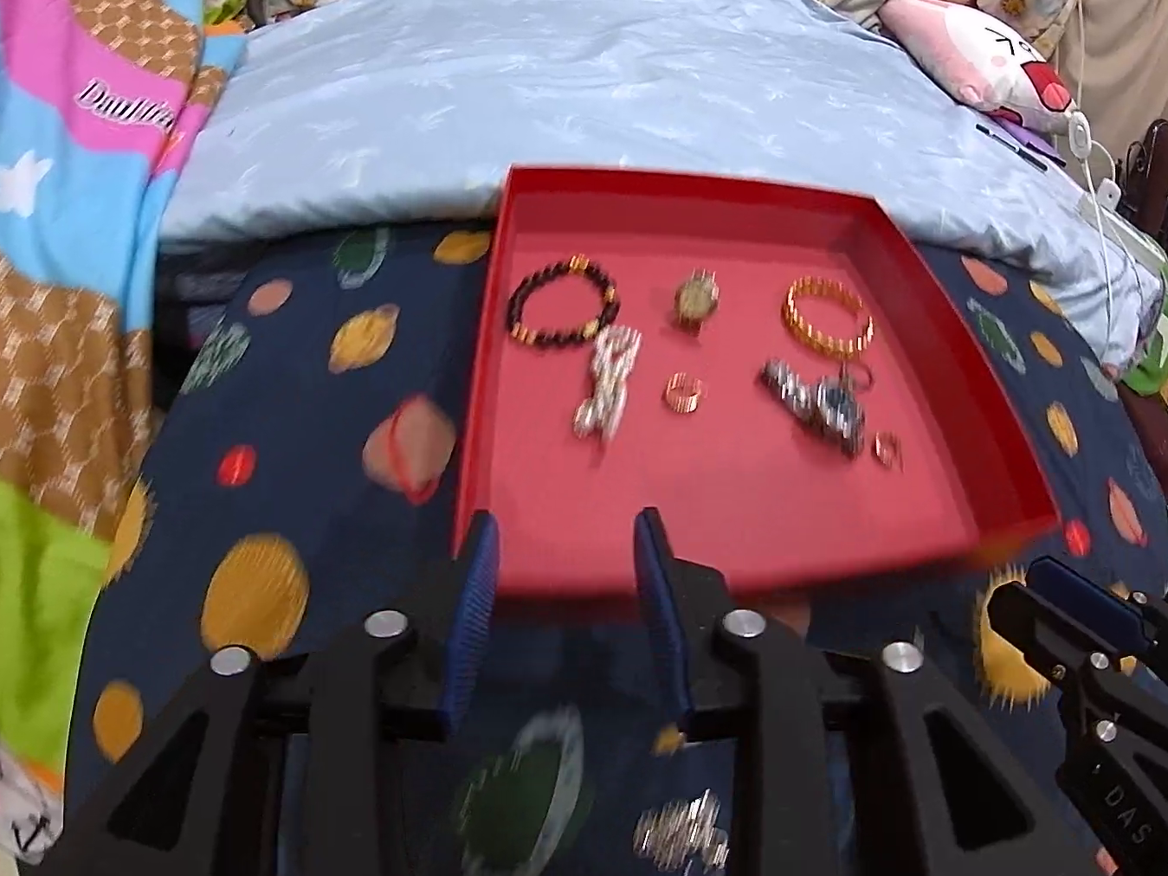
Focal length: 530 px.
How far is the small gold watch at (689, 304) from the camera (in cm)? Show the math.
Physical size ≈ 2.8 cm
Endpoints: (676, 318), (715, 281)
Size in the image = √((715 − 676)² + (318 − 281)²) = 54 px
Depth = focal length × physical size ÷ size in the image = 530 × 2.8 ÷ 54 = 27.5 cm
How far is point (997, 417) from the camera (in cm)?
18.9
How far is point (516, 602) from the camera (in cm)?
15.3
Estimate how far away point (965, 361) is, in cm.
21.4
